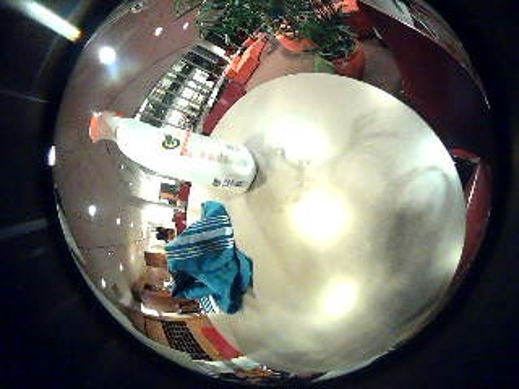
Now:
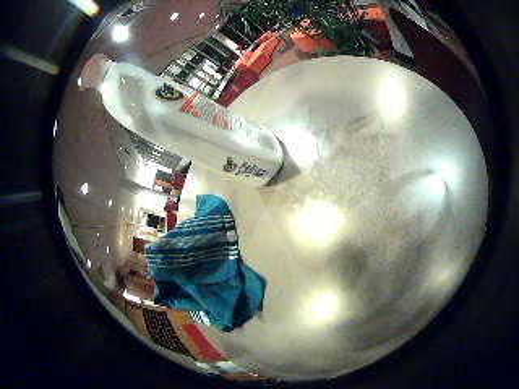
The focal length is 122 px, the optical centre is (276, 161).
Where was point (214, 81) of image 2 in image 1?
[207, 89]
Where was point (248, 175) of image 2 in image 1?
[231, 186]
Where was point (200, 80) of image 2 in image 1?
[192, 90]
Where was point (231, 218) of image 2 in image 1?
[227, 217]
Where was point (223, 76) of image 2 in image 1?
[214, 83]
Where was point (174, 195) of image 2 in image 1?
[180, 206]
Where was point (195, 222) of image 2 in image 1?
[201, 223]
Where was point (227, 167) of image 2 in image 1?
[215, 183]
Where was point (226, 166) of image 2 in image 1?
[214, 183]
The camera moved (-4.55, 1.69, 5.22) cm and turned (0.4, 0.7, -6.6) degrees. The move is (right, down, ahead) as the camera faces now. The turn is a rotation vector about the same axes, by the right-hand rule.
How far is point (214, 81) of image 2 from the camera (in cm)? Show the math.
Same point in image 1: (207, 89)
Lens distortion: too large to triangulate
Estimated depth ≈ 401.3 cm
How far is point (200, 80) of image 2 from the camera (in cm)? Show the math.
Same point in image 1: (192, 90)
Lens distortion: too large to triangulate
Estimated depth ≈ 368.0 cm
